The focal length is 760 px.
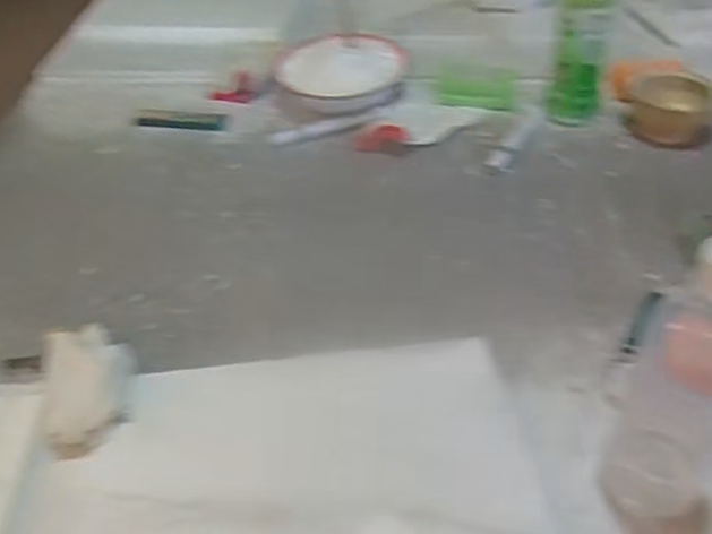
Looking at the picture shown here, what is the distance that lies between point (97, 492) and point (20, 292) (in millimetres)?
239

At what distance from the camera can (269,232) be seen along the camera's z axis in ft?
2.466

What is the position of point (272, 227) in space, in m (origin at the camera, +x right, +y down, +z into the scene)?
(-0.084, -0.039, 0.760)

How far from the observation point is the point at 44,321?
65.9cm

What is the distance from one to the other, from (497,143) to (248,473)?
19.80 inches

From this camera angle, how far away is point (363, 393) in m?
0.552

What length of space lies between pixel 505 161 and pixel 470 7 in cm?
39.6

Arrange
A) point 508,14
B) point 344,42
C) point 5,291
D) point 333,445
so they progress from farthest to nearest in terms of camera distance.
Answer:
point 508,14 → point 344,42 → point 5,291 → point 333,445

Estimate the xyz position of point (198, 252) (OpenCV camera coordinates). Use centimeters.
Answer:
(-15.1, -1.4, 72.5)

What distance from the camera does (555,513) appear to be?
0.495 m

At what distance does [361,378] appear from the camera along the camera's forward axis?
56.3cm

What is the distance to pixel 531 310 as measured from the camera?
657 millimetres

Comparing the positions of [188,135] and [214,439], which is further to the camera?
[188,135]

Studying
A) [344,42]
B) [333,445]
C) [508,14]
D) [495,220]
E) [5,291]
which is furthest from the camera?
[508,14]

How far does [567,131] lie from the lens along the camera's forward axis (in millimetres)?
871

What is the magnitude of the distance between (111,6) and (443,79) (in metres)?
0.538

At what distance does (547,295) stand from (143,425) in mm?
359

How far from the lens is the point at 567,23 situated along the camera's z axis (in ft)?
2.742

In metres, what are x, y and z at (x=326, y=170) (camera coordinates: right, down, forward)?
(-0.032, -0.107, 0.834)

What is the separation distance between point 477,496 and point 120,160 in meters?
0.552

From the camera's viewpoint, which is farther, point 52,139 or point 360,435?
point 52,139

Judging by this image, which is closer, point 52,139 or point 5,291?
point 5,291

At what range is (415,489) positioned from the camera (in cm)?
49.7
